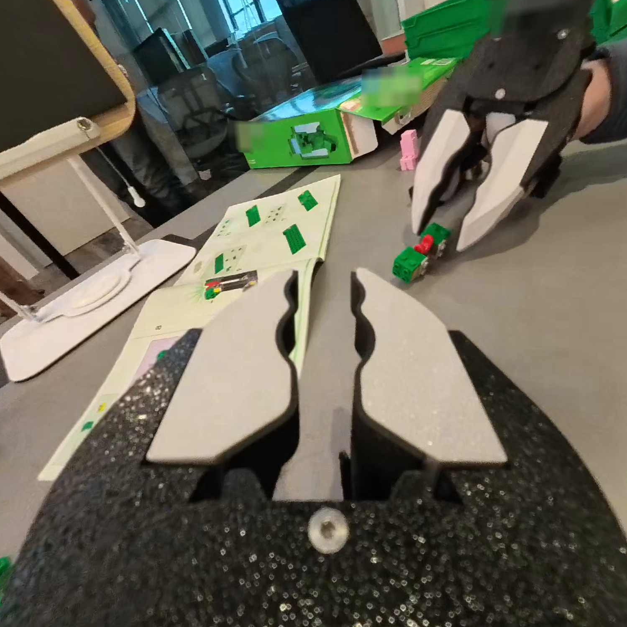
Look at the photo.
How much more distant from the viewpoint is pixel (303, 80) than pixel (272, 480)? Answer: about 2965 millimeters
From where this photo was taken, how far away is pixel (218, 112)? Answer: about 3033 millimeters
Can you tell how far pixel (362, 481) is from the camera? Answer: about 159 millimeters
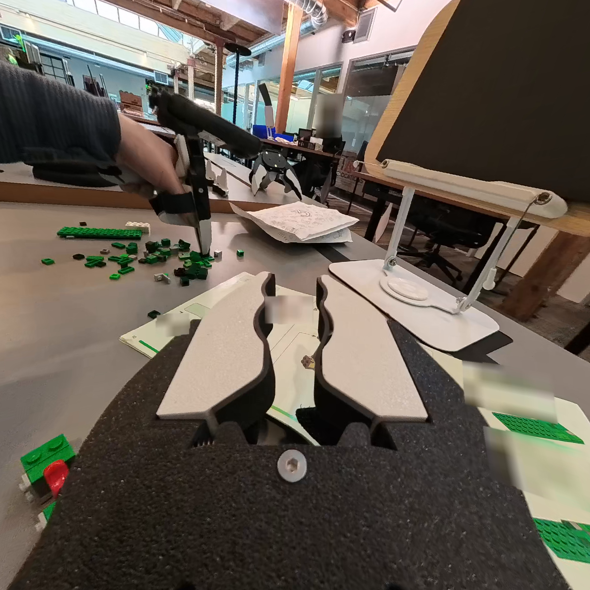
From where this photo was taken, how far away is pixel (406, 355)? Answer: about 79 millimeters
Can you tell how far pixel (38, 208) is from the camera? Answer: about 407 millimeters
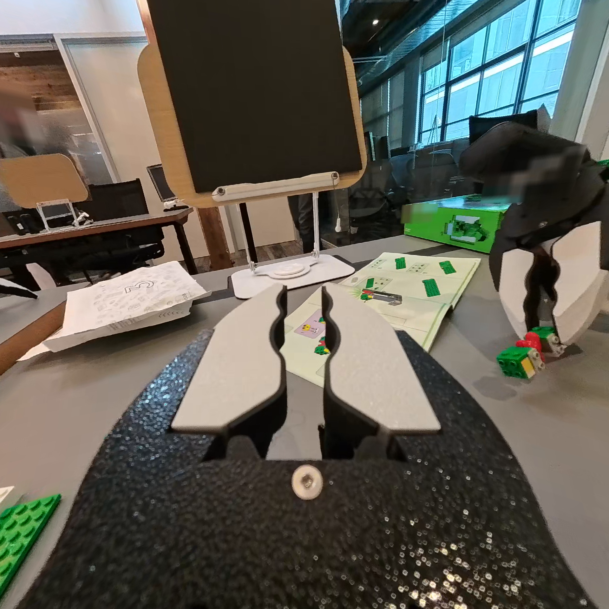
From where this photo was taken, how far away is pixel (551, 455)? Answer: about 155 millimeters
Can you tell how far pixel (575, 41) is from the camera? Answer: about 2812 millimeters
